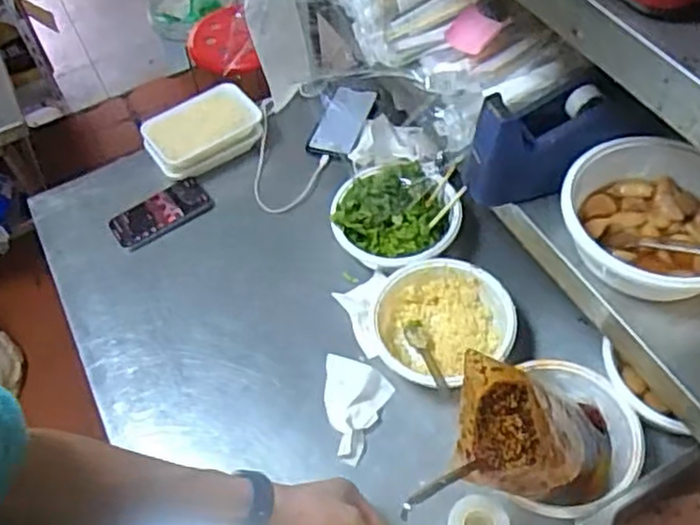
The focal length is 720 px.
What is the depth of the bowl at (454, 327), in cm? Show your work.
Edge pixels: (373, 323), (518, 323)
Physical size: about 17.9 cm
Size in the image = 518 - 373 = 145 px
Distance from the camera = focal length * physical size / size in the image = 720 * 17.9 / 145 = 88.9 cm
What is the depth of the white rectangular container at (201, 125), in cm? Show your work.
Edge pixels: (152, 159), (257, 106)
Physical size: about 18.5 cm
Size in the image = sqrt((257 - 152)^2 + (159 - 106)^2) = 118 px
Distance from the camera = focal length * physical size / size in the image = 720 * 18.5 / 118 = 112.9 cm
